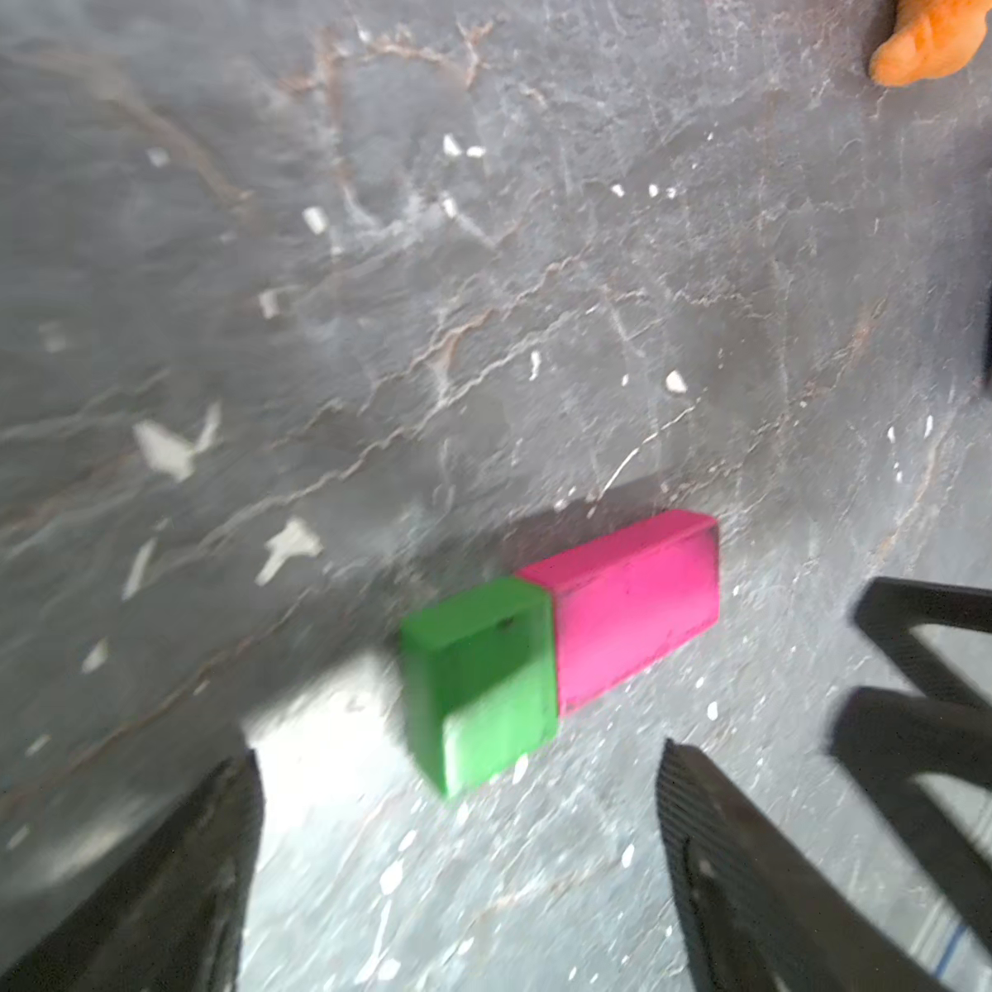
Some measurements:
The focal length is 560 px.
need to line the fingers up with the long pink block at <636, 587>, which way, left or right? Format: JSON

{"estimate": "right"}

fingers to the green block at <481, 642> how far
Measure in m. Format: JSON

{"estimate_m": 0.023}

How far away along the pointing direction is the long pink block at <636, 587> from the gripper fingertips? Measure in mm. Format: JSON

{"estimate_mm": 41}

